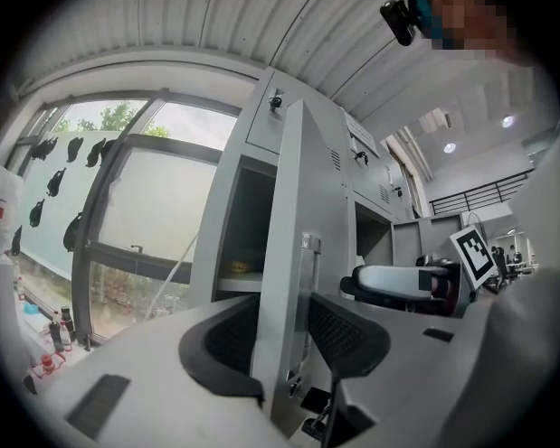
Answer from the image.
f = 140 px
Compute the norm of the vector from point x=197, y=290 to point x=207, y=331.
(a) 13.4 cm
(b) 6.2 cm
a
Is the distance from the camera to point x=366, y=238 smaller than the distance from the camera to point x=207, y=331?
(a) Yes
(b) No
b
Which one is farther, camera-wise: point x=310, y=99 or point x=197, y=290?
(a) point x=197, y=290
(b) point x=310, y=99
b
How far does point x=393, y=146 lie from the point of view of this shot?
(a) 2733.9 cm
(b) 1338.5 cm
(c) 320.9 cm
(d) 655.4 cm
c
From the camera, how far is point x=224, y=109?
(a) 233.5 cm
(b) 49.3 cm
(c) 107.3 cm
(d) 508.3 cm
c
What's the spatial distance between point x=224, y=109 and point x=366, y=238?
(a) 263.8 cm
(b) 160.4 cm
b
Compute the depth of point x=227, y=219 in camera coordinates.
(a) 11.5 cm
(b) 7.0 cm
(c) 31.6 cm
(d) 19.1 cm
d
